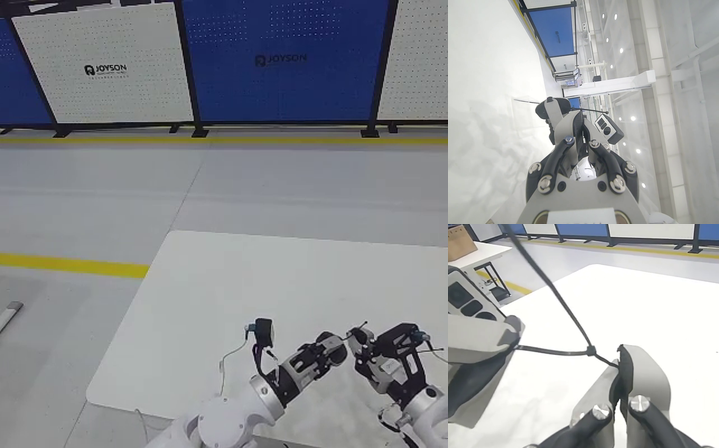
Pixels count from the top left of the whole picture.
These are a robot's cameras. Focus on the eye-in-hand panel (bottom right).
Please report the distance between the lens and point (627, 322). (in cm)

~38.7 centimetres

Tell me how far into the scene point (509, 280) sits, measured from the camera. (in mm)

~2653 millimetres

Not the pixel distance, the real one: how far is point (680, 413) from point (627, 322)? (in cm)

~22.2 centimetres

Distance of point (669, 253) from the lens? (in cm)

~214.8 centimetres

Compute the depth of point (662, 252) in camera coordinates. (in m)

~2.220 metres

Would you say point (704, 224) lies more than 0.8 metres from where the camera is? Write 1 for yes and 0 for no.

1

